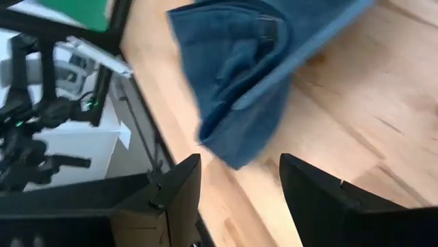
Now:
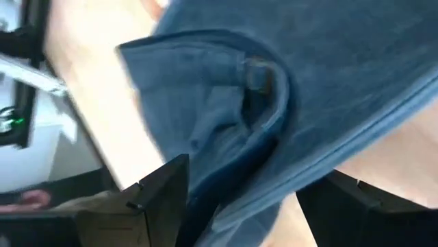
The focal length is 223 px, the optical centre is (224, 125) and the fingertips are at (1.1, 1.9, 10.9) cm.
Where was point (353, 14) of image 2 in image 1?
out of view
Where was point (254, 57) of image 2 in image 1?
[265, 15]
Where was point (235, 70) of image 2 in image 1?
[252, 25]
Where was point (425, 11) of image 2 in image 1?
out of view
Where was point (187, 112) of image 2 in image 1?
[215, 60]
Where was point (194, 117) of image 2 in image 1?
[220, 63]
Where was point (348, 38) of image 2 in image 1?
out of view
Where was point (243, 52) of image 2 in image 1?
[257, 11]
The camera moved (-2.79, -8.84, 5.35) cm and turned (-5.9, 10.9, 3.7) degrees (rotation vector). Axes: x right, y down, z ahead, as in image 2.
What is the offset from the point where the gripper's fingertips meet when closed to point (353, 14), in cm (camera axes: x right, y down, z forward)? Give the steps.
Same point in image 1: out of view, so can't triangulate
Estimated depth ≈ 12.0 cm
Right of the camera = (x − centre x) × depth / focal length = (353 − 224) × 12.0 / 223 = 6.9 cm
Down from the camera = (y − centre y) × depth / focal length = (14 − 125) × 12.0 / 223 = -6.0 cm
From the fingertips = (right, down, depth) − fingertips = (6.9, -6.0, 12.0) − (1.1, 1.9, 10.9) = (5.8, -7.9, 1.1) cm
Would closing now pinch that exact spot? no
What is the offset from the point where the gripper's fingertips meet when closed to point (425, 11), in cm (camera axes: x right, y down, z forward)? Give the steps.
Same point in image 1: out of view, so can't triangulate
Estimated depth ≈ 10.4 cm
Right of the camera = (x − centre x) × depth / focal length = (425 − 224) × 10.4 / 223 = 9.4 cm
Down from the camera = (y − centre y) × depth / focal length = (11 − 125) × 10.4 / 223 = -5.3 cm
From the fingertips = (right, down, depth) − fingertips = (9.4, -5.3, 10.4) − (1.1, 1.9, 10.9) = (8.3, -7.2, -0.5) cm
Would closing now pinch that exact spot? no
